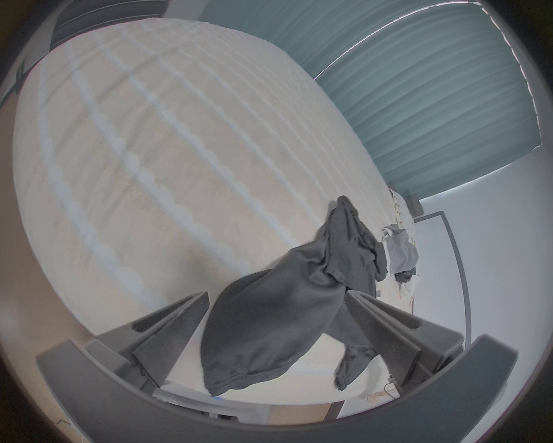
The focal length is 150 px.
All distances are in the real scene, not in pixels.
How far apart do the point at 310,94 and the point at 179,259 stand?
80.7cm

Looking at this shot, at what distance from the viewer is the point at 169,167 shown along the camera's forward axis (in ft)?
0.444

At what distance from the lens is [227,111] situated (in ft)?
0.683

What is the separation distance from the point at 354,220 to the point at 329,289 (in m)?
0.197

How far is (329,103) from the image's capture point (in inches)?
30.28

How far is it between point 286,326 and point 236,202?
15.9 centimetres

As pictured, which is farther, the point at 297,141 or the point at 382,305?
the point at 297,141

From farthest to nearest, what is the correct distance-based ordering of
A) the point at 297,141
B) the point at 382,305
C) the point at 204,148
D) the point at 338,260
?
the point at 297,141, the point at 338,260, the point at 204,148, the point at 382,305

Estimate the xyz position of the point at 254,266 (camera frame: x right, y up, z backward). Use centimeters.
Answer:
(-2.5, -5.3, -16.8)

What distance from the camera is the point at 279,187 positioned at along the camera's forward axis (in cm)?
23.3

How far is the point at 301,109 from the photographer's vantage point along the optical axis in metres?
0.401

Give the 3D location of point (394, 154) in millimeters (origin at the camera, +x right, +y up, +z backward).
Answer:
(1189, 669, -1176)

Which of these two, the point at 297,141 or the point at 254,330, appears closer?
the point at 254,330

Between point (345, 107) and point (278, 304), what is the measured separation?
162.2 centimetres

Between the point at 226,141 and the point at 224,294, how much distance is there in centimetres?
19.4

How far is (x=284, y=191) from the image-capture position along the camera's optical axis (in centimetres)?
23.6

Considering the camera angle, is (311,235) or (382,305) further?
(311,235)

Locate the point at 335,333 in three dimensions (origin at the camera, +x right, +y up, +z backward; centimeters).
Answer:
(10.4, -19.6, -21.3)

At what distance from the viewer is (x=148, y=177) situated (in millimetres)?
119

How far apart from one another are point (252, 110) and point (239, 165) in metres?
0.147

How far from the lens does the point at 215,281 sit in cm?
13.7

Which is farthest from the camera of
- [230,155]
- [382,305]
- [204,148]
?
[230,155]

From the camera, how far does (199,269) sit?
13.1cm
